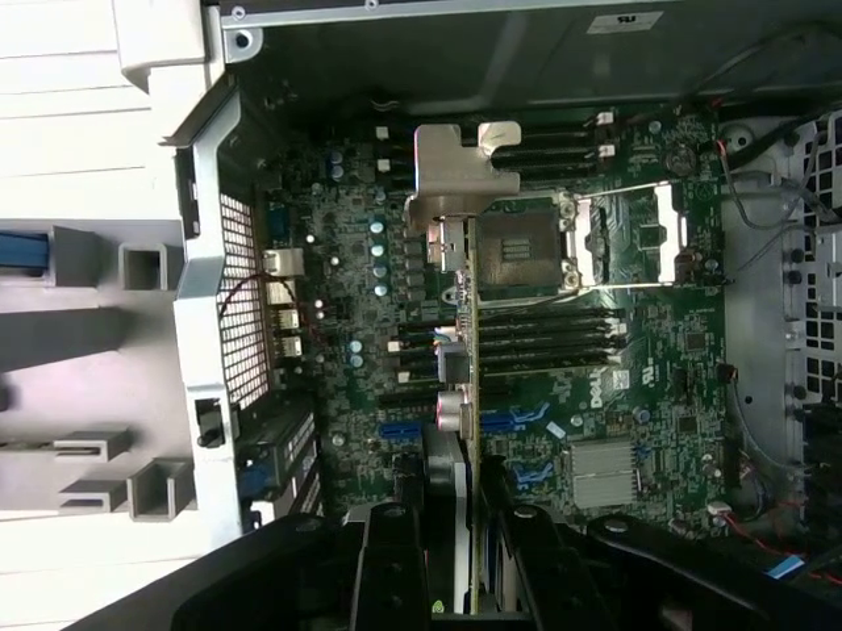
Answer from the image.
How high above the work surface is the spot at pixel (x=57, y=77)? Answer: roughly 0 centimetres
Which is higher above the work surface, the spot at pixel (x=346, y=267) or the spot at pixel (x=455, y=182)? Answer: the spot at pixel (x=455, y=182)
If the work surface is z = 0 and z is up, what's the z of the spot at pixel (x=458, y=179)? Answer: roughly 24 centimetres
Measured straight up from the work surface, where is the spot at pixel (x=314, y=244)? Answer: roughly 2 centimetres
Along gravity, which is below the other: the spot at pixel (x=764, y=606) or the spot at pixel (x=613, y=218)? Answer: the spot at pixel (x=613, y=218)
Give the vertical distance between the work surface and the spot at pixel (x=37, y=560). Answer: roughly 0 centimetres
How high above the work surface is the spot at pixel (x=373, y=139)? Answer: roughly 2 centimetres
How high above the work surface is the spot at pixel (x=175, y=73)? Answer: roughly 16 centimetres
